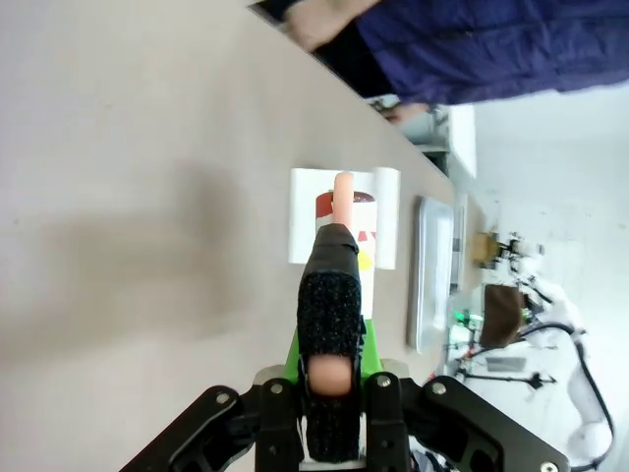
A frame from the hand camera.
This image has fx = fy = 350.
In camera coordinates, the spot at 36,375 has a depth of 0.16 meters.
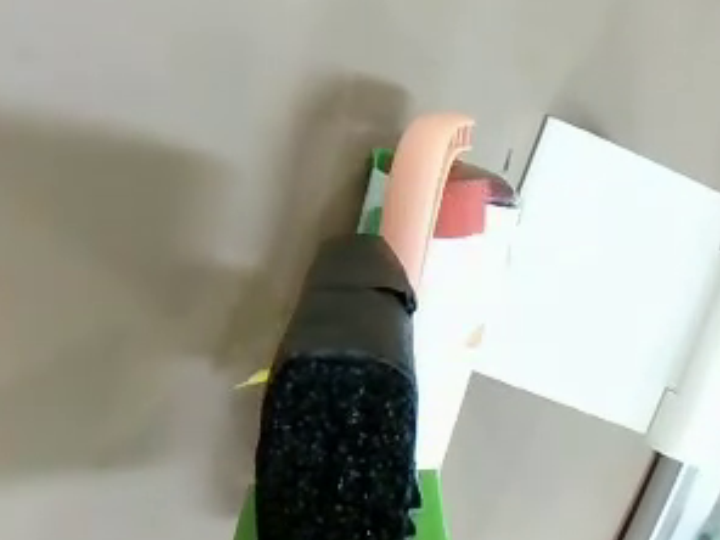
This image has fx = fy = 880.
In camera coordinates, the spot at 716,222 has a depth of 0.33 meters.
